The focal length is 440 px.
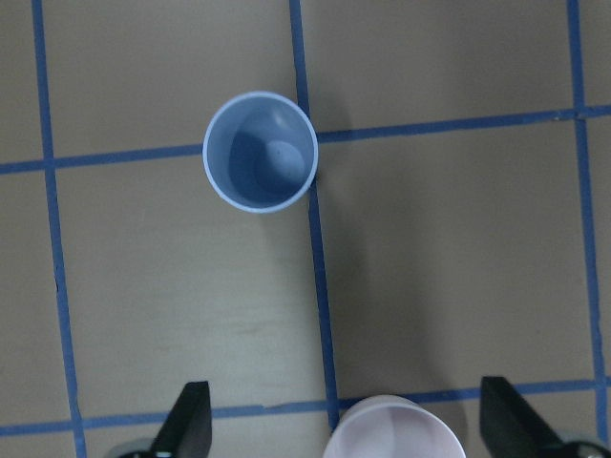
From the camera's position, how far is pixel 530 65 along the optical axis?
0.372 metres

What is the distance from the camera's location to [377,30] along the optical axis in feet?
1.239

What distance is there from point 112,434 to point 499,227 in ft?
1.278

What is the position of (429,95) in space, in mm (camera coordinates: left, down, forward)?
(-102, -113, 377)

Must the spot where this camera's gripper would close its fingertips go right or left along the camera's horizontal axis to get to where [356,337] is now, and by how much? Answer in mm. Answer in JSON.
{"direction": "right", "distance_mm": 29}

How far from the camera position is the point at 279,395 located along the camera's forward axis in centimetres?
39.0

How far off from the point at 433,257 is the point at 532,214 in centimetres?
9.1

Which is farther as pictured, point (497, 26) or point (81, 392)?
point (81, 392)

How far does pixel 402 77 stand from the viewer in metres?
0.378

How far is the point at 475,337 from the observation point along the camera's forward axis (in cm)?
38.1

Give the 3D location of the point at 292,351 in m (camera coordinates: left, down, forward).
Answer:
(0.015, 0.109, 0.388)

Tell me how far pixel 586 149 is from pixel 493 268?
0.128m

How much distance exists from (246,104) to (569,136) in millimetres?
271

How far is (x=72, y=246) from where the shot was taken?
0.395m

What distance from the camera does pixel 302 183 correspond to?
38.2 centimetres

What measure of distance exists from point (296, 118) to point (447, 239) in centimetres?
16.5

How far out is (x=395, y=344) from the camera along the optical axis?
38.4cm

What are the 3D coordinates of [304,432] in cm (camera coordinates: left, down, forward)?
(0.5, 18.1, 39.0)

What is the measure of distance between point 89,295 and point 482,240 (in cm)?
35.0

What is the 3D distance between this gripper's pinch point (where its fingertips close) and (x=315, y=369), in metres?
0.237

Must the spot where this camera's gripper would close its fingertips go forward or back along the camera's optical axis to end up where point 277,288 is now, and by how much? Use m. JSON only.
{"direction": "forward", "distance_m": 0.227}

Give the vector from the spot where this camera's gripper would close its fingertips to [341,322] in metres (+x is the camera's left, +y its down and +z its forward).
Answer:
(-0.016, 0.024, 0.226)

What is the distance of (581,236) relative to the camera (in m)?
0.375
